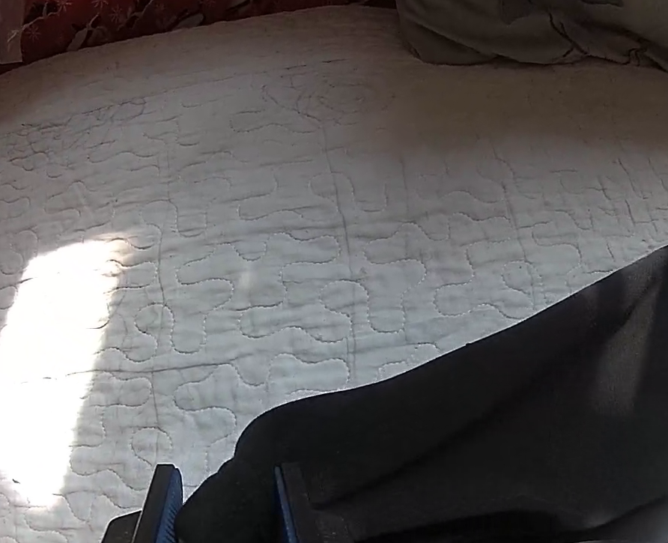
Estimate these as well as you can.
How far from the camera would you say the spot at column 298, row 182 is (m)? 0.261 metres or so.
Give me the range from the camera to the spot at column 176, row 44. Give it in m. It's roughly 0.320 metres from the lens.
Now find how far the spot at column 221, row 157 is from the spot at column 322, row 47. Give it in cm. Around 12.2 centimetres, point to point.
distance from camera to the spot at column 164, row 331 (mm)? It's about 227 millimetres away.
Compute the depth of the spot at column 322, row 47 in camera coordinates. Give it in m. Close to 0.311 metres.
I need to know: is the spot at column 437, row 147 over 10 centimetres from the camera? Yes.
